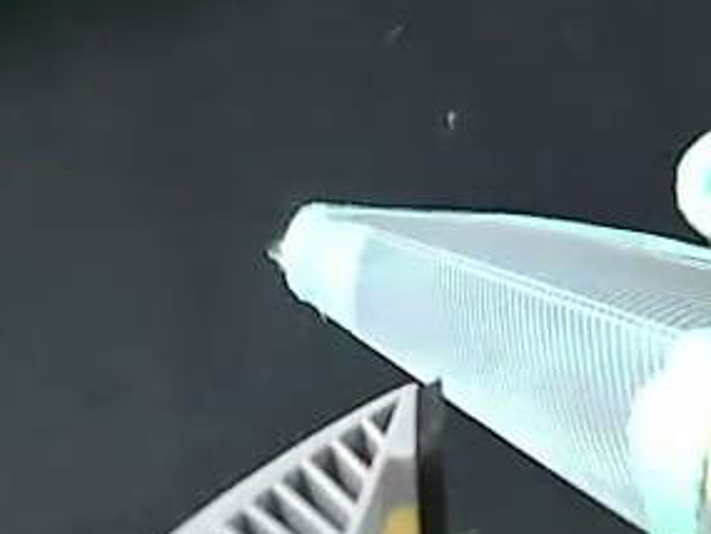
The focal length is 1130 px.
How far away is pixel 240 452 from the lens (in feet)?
1.186

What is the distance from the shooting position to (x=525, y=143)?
1.234ft

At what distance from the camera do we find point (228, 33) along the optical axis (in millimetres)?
440

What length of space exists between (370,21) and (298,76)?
0.034 m

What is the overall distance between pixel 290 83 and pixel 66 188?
91mm

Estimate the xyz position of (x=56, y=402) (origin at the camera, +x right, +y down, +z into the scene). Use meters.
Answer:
(-0.098, 0.045, 0.392)

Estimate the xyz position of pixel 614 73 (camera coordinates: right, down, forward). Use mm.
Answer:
(88, -66, 376)

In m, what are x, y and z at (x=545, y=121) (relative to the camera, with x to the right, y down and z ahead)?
(0.064, -0.049, 0.378)

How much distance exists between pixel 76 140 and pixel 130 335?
0.291ft

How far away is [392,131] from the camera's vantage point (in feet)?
1.299

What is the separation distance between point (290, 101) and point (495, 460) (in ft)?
0.517

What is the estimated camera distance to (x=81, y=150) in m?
0.437

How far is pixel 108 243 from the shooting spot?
414 millimetres

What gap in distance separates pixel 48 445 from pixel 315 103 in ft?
0.481

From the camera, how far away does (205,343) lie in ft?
1.256

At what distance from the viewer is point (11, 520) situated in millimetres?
379

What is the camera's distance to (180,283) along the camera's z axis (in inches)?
15.63
